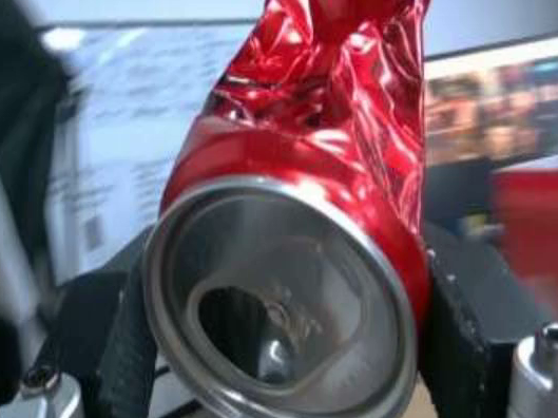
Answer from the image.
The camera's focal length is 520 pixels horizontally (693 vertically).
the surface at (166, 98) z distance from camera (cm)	264.6
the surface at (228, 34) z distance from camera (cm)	295.4
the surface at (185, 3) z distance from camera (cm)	289.0
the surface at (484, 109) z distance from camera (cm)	158.9
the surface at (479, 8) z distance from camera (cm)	477.7
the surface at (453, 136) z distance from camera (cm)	157.8
